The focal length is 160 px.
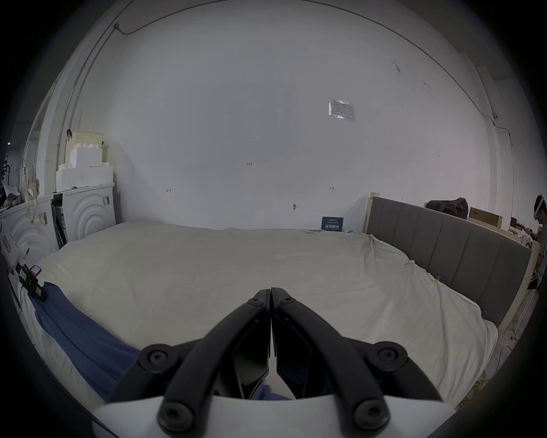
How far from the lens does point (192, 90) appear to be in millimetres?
905

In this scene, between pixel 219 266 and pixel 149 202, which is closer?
pixel 219 266

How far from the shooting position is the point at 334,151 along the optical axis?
1081 millimetres

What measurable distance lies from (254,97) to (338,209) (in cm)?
106.2

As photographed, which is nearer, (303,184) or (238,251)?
(238,251)

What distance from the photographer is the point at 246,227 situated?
1186mm

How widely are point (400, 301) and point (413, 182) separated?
1341 millimetres

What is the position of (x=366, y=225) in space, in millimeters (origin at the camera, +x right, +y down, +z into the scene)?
(732, 51, 1143)

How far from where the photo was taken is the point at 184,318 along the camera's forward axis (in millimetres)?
335

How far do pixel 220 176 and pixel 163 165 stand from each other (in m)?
0.510

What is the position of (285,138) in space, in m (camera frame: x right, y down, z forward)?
(0.085, -0.570, 1.049)

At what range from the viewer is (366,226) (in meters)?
1.152

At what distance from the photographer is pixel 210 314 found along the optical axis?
1.210ft

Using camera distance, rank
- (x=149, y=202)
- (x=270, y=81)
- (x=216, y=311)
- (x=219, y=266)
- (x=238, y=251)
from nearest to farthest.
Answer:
(x=216, y=311)
(x=219, y=266)
(x=238, y=251)
(x=270, y=81)
(x=149, y=202)

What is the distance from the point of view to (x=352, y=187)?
45.19 inches

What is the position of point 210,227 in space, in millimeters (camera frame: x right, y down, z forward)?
(-477, 62, 1173)

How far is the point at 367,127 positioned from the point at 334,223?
0.848 m

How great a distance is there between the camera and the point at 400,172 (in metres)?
1.126

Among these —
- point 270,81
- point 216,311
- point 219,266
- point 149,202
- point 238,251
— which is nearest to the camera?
point 216,311

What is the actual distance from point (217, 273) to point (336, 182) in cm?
100.8

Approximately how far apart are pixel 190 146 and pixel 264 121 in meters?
0.577

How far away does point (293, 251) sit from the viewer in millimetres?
793

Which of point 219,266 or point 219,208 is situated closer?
point 219,266
